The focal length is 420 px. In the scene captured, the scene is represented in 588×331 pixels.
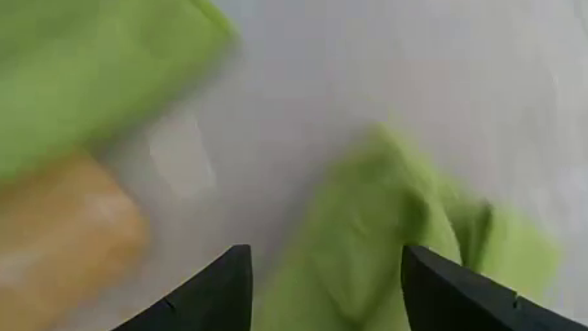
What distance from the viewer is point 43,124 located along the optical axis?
0.14m

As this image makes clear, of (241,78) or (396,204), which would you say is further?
(241,78)

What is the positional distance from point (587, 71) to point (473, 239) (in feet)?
0.40

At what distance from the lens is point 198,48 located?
163 mm

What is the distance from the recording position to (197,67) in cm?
16.5

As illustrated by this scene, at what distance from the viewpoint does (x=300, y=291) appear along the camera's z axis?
15.4cm

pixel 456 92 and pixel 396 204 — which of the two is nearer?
pixel 396 204

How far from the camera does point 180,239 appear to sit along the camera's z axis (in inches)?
6.63

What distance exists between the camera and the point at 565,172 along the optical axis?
0.20 metres

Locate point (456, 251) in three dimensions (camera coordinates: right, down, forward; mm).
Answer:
(58, 31, 149)

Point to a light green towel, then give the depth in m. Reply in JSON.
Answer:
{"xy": [388, 281], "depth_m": 0.146}

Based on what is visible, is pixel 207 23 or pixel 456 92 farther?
pixel 456 92

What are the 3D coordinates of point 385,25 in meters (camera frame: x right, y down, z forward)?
(0.042, -0.064, 0.197)

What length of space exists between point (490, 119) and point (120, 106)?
0.16 metres

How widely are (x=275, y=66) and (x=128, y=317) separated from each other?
11.9cm

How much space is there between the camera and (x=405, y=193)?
0.16 metres

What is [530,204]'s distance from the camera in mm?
198
